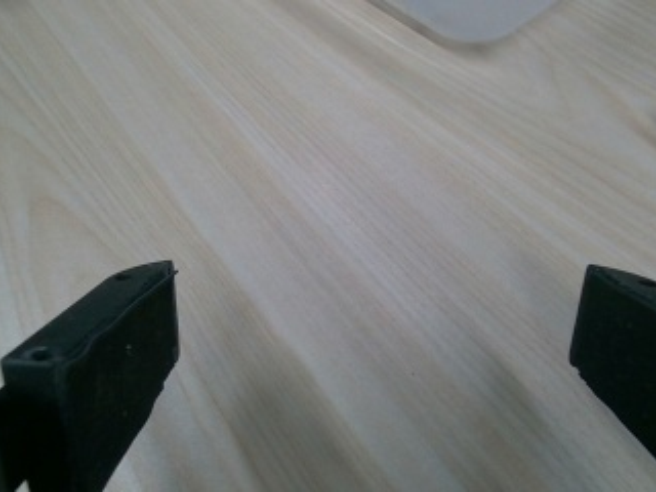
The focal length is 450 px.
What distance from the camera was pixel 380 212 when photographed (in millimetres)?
141

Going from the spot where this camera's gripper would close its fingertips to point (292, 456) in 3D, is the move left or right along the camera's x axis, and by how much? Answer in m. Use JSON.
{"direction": "left", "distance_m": 0.018}

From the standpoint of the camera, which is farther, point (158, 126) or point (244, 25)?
point (244, 25)

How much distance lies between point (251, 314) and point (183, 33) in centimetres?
13.4

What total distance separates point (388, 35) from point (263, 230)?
10.5 cm

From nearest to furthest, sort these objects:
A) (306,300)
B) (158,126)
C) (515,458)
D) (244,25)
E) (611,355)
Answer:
(611,355)
(515,458)
(306,300)
(158,126)
(244,25)

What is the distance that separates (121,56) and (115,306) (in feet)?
0.506

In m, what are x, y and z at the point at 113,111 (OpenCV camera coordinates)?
(-0.081, -0.051, 0.168)

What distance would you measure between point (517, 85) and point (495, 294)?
0.089 m

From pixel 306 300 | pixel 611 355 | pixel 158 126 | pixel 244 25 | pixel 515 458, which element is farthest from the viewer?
pixel 244 25

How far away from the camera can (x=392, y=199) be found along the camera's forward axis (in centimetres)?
14.3

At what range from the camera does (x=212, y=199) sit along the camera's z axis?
0.478 ft

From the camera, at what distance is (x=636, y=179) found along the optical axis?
144 mm

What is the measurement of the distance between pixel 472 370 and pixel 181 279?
0.085 meters

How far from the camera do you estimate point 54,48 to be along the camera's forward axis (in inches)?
7.44

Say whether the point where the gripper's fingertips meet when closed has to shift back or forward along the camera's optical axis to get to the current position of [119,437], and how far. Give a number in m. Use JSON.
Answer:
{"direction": "back", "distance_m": 0.043}

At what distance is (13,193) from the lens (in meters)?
0.150

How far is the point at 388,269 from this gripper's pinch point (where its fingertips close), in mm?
20

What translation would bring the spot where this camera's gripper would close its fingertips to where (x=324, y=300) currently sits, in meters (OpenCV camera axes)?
(-0.010, 0.009, 0.014)

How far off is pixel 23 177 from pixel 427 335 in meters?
0.145

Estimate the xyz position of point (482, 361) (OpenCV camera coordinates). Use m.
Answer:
(0.040, 0.030, 0.116)

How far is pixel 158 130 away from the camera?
6.39 inches

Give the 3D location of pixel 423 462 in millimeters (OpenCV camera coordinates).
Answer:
(22, 51, 105)

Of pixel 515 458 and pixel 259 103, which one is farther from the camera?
pixel 259 103

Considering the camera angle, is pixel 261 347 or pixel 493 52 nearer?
pixel 261 347

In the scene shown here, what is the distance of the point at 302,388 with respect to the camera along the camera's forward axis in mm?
115

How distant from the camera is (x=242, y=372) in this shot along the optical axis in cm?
11.7
